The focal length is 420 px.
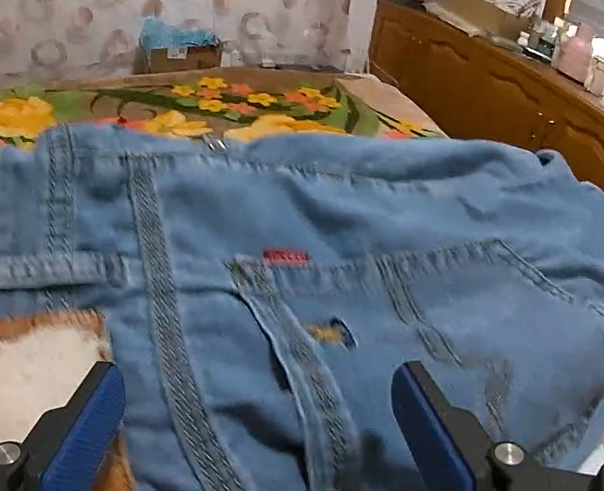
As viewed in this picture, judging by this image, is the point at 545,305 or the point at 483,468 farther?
the point at 545,305

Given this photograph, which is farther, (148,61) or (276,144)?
(148,61)

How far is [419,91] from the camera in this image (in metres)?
1.816

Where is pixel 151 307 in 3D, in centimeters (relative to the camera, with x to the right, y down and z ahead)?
(-5.8, 2.4, 15.4)

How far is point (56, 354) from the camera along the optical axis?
0.131 metres

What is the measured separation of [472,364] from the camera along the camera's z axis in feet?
0.526

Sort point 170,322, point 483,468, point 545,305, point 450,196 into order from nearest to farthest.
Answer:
point 483,468 < point 170,322 < point 545,305 < point 450,196

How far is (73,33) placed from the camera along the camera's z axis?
143.4 centimetres

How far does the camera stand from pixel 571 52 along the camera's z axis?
1.280 meters

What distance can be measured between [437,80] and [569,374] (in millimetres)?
1792

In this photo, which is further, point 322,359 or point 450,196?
point 450,196

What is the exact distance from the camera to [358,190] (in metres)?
0.219

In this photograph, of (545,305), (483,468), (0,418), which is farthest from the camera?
(545,305)

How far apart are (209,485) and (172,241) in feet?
0.326

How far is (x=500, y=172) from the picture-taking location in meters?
0.284

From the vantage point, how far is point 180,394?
133 mm

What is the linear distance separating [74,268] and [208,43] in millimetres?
1686

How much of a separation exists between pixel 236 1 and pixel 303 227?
1.822 metres

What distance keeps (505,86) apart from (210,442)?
1.623 meters

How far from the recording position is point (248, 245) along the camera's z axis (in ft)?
0.598

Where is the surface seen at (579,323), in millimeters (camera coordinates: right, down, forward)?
(135, 35, 170)

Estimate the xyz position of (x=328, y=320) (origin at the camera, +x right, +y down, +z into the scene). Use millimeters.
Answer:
(11, 30, 169)

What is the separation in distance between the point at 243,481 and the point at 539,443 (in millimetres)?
119
